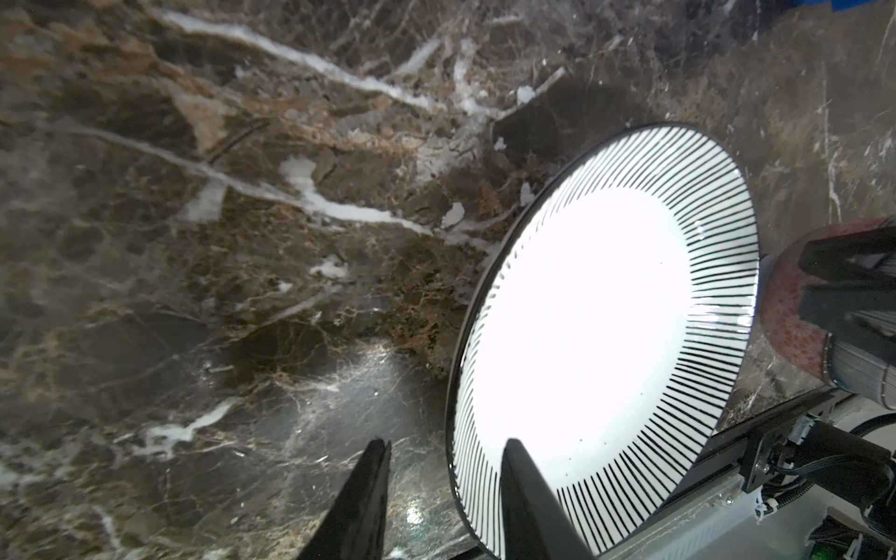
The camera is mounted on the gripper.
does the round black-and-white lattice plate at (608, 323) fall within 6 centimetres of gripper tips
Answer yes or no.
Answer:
no
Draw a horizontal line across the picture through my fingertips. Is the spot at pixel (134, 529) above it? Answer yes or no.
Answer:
no
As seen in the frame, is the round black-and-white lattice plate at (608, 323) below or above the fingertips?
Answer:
above
